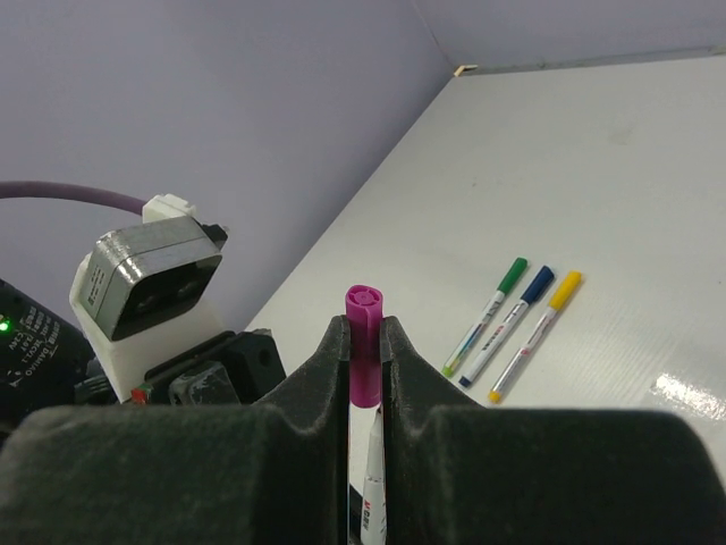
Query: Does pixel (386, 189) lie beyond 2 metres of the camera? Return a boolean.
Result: False
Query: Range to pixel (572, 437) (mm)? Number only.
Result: 33
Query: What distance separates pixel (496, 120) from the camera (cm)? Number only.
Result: 64.1
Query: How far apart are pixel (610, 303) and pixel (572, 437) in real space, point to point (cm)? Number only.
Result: 39.8
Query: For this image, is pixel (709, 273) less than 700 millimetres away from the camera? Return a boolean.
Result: True
